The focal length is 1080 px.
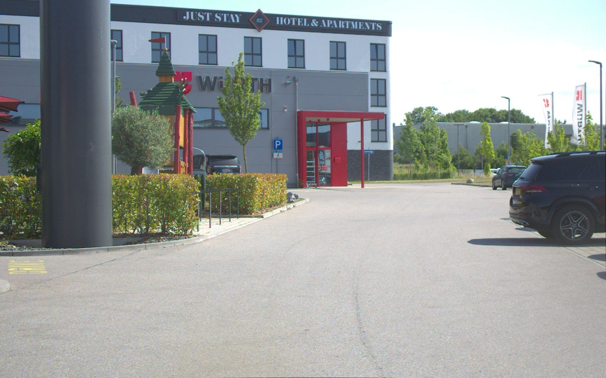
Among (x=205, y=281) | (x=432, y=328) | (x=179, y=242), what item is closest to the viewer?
(x=432, y=328)

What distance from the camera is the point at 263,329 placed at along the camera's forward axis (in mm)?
10096

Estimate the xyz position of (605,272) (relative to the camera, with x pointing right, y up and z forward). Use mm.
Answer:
(4370, -1244, 15537)

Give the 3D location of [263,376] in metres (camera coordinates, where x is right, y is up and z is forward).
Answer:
(-0.27, -1.38, 7.83)

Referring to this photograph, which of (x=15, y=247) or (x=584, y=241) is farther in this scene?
(x=584, y=241)

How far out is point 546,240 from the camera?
21451 mm

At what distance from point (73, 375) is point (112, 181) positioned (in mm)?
11109

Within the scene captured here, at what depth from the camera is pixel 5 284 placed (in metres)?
12.9

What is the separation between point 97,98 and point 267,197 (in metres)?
11.6

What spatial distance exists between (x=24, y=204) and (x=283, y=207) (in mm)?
13910

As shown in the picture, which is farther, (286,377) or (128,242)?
(128,242)

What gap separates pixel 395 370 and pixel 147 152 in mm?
19756

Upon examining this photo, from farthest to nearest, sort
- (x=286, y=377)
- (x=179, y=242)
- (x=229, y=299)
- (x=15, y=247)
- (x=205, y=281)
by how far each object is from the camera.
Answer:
(x=179, y=242) → (x=15, y=247) → (x=205, y=281) → (x=229, y=299) → (x=286, y=377)

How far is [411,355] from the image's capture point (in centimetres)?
881

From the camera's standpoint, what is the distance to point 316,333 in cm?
989

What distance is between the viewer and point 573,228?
2030 centimetres

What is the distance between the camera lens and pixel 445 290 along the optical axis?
13190 millimetres

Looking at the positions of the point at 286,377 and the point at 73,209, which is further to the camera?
the point at 73,209

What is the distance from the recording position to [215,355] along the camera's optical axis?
28.6 ft

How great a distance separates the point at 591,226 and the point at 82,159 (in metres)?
9.47

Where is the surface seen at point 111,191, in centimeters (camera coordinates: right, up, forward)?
(-326, -12, 1866)

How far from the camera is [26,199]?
20122mm

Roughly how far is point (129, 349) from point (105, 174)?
32.8ft
